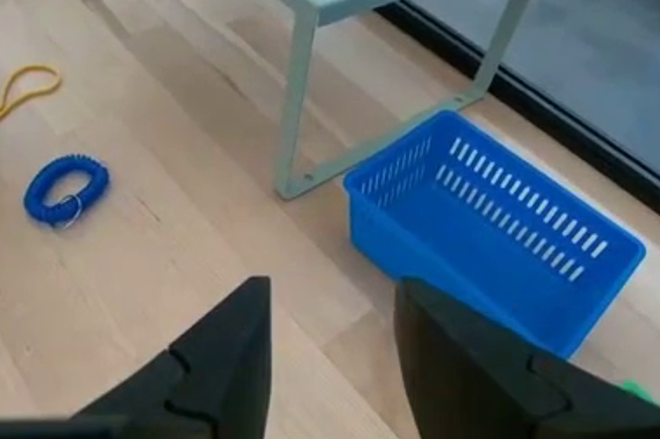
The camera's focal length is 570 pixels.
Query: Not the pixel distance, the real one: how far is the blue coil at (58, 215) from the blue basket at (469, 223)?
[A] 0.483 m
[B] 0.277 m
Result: B
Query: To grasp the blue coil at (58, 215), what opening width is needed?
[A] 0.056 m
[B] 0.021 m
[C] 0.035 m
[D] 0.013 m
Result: A
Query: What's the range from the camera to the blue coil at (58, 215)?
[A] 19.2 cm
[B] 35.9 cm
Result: B
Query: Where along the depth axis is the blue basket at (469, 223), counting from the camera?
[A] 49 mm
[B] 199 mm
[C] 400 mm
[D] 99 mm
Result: C
